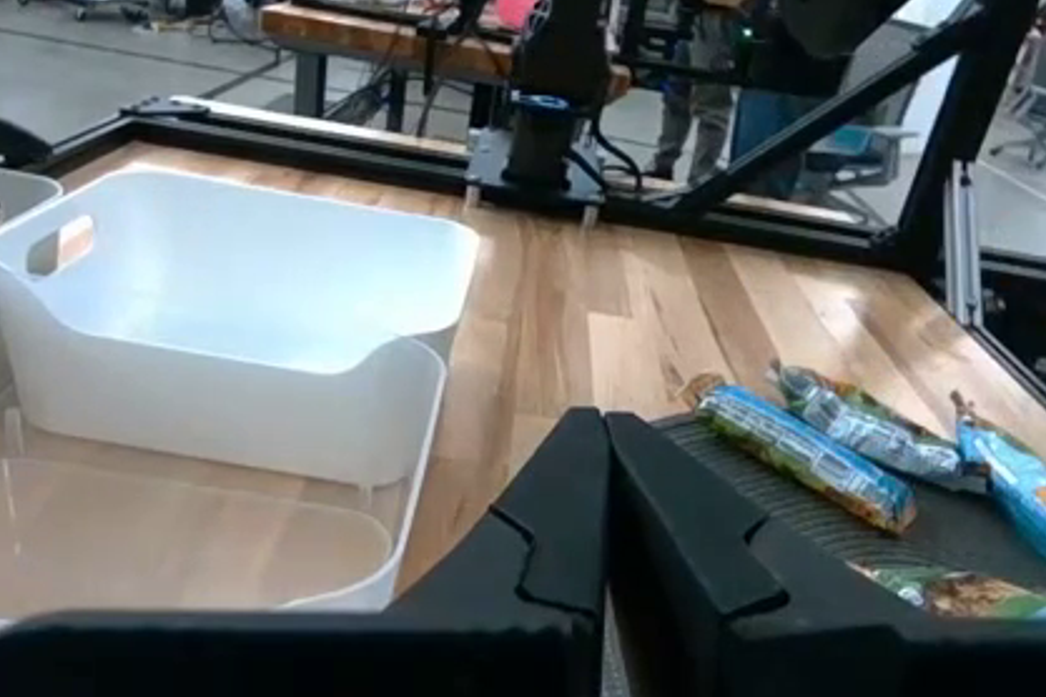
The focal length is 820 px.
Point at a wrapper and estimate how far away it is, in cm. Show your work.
Position in the image: (831, 404)
Edge pixels: (771, 369), (980, 493)
Size in the image = √((980 - 771)² + (493 - 369)²) = 243 px
True size ≈ 12.6 cm
Depth = focal length × true size / size in the image = 820 × 12.6 / 243 = 42.5 cm
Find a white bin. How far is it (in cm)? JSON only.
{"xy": [247, 302], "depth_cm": 45.4}
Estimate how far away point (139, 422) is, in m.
0.343
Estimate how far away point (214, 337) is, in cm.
43.7
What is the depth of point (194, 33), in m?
3.766
